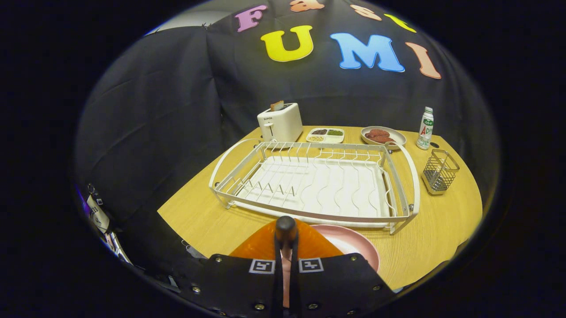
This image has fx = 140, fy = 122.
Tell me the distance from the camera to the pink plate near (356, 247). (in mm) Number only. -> 176
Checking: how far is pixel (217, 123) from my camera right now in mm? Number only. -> 907
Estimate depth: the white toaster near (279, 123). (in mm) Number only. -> 495
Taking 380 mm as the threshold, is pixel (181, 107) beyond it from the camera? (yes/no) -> Yes
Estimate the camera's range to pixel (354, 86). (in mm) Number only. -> 568
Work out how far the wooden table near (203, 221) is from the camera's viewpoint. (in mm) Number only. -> 291
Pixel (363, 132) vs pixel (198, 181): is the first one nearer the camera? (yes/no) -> No
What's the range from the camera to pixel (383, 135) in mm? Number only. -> 512
